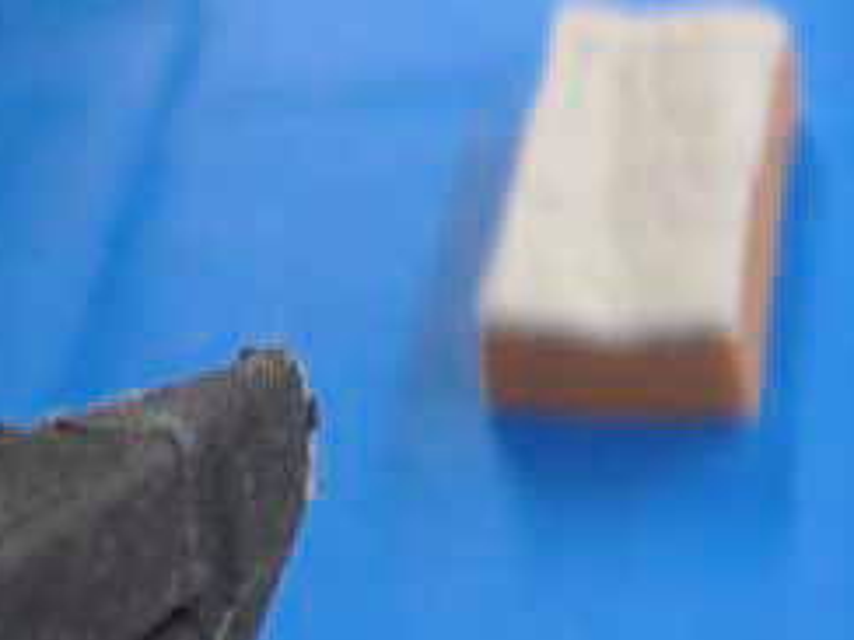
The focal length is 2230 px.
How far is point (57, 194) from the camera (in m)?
0.53
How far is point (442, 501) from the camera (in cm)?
45.9
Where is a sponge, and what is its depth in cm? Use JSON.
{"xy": [628, 278], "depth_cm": 46.1}
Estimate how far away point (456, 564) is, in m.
0.45
